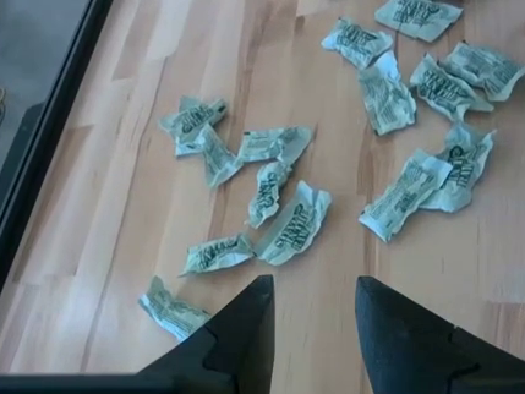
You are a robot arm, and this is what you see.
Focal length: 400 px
Measured against the claw, the pale green packet @ (359, 43) lies right.
The gap between the jaw tips and the green-white paper packet @ (289, 237) is about 14 cm.
From the viewpoint of this photo, the pale green packet @ (359, 43) is 29 cm away.
